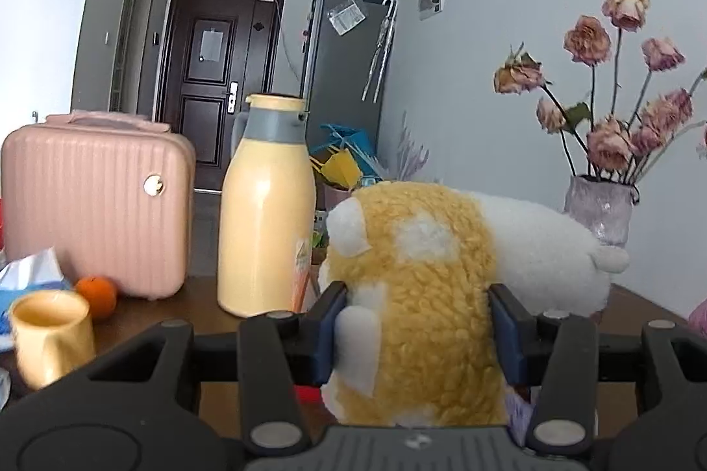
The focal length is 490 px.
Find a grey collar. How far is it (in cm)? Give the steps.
Position in the image: (275, 126)
Endpoints: (245, 123), (305, 127)
Apparent span = sqrt((305 - 245)^2 + (127 - 123)^2) = 60 px
True span: about 8.5 cm
Depth = focal length * true span / apparent span = 490 * 8.5 / 60 = 69.4 cm
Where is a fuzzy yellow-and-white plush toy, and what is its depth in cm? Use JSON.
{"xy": [424, 298], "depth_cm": 11.6}
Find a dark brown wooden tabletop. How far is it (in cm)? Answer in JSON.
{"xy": [638, 311], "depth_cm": 85.1}
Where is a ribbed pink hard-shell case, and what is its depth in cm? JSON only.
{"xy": [99, 204], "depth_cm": 55.5}
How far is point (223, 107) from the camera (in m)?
4.542
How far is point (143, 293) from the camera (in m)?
0.599
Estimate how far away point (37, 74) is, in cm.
211.6
